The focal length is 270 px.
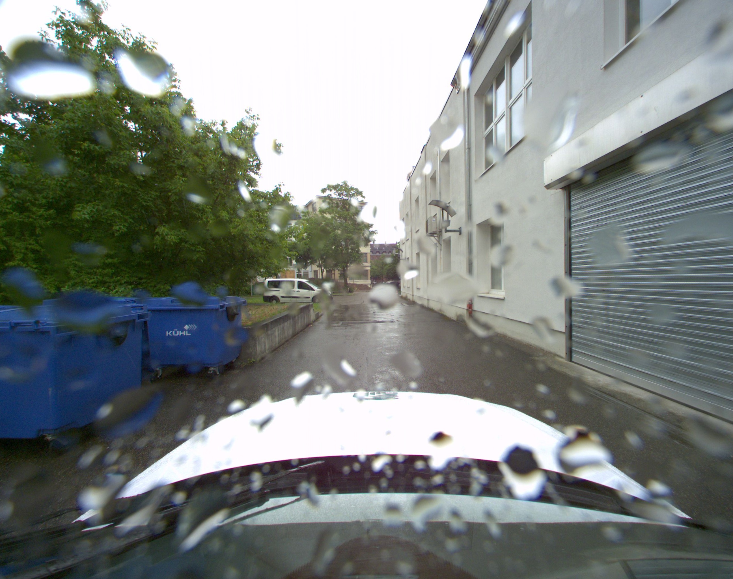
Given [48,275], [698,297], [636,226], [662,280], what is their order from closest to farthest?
[698,297] → [662,280] → [636,226] → [48,275]

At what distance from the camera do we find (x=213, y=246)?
7785 millimetres

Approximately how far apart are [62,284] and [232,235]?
382 cm

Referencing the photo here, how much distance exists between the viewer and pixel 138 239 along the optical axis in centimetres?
786

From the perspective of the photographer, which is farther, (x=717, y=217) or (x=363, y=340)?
(x=363, y=340)

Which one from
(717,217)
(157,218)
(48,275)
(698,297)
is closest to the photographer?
(717,217)

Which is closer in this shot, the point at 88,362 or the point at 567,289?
the point at 88,362

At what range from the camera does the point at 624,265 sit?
3958mm

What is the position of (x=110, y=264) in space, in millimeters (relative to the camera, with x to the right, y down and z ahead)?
(-6610, -576, 6935)

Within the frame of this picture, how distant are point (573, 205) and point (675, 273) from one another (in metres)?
1.97

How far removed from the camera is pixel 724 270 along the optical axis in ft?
9.40

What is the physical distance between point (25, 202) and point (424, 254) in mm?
14135

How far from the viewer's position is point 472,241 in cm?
935

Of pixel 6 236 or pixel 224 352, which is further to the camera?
pixel 6 236

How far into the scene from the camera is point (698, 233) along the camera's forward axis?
3058 mm

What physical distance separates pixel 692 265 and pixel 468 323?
661 centimetres

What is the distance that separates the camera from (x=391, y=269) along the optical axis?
78.5 metres

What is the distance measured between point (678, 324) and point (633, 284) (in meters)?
0.72

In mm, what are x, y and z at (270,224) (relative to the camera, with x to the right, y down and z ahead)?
(-3923, -2423, 10642)

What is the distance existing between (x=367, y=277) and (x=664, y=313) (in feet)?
216

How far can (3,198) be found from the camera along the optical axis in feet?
19.4

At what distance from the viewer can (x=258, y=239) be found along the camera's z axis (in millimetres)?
9320

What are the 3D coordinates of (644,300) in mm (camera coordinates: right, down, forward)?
(3730, 176, 3757)
